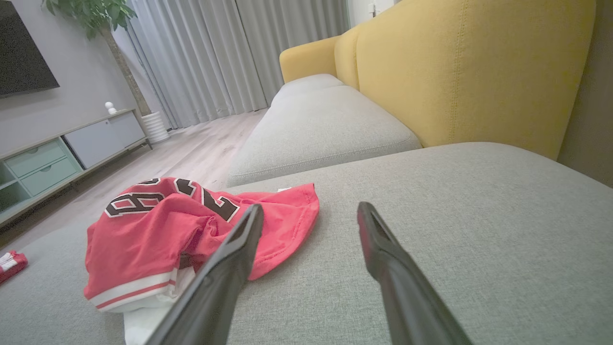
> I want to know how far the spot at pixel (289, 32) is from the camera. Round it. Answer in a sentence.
From where the picture was taken, the spot at pixel (289, 32) is about 315 cm away.
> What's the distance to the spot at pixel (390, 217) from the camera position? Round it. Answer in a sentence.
From the lens, the spot at pixel (390, 217) is about 28 cm away.
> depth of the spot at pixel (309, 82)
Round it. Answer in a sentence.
The z-distance from the camera to the spot at pixel (309, 82) is 195 cm.
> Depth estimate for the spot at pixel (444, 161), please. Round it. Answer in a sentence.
The distance from the camera to the spot at pixel (444, 161) is 39 cm.
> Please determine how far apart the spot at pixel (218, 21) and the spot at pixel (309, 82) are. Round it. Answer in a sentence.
In the real scene, the spot at pixel (218, 21) and the spot at pixel (309, 82) are separated by 213 cm, point to point.
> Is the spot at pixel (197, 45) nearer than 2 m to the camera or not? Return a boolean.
false
